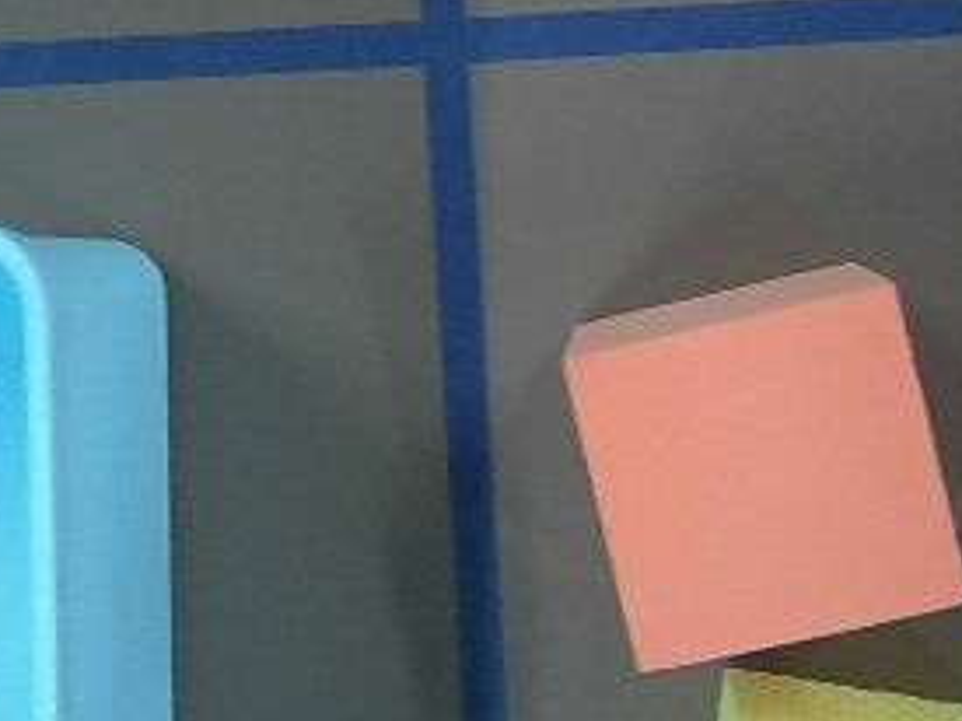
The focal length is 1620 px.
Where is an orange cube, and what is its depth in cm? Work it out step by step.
Pixel: (757, 428)
Opposite edges: (598, 503), (929, 427)
Size in the image = √((929 − 598)² + (503 − 427)²) = 340 px
True size ≈ 6.2 cm
Depth = focal length × true size ÷ size in the image = 1620 × 6.2 ÷ 340 = 29.5 cm
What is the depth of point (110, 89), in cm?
36.6
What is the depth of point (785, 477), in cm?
30.0
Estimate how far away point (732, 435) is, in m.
0.300
